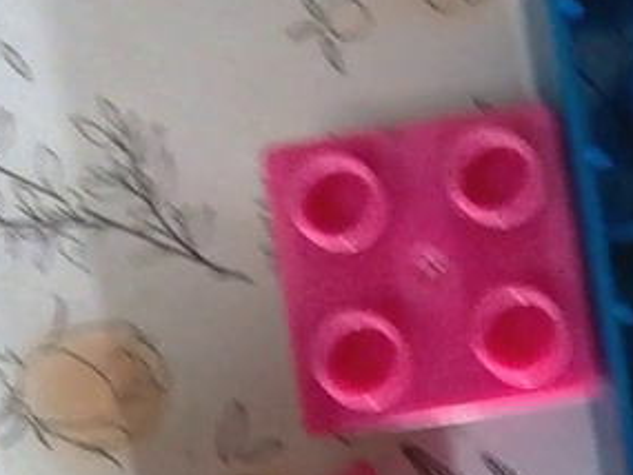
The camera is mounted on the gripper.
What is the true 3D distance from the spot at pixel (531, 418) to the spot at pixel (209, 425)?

0.041 m

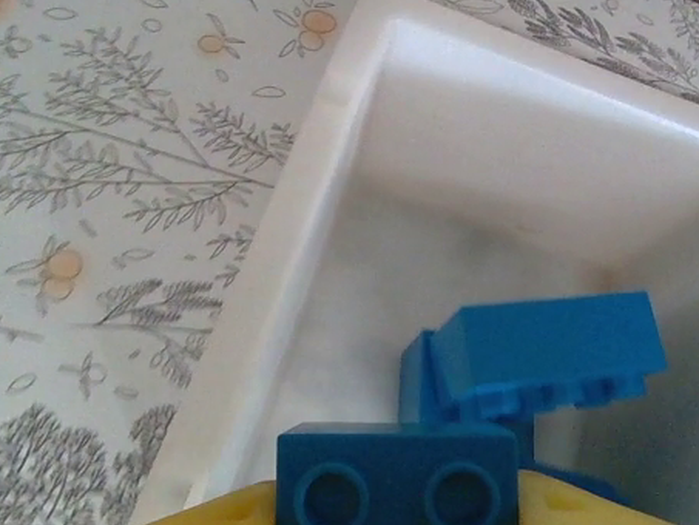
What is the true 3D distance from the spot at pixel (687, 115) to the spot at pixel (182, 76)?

0.167 m

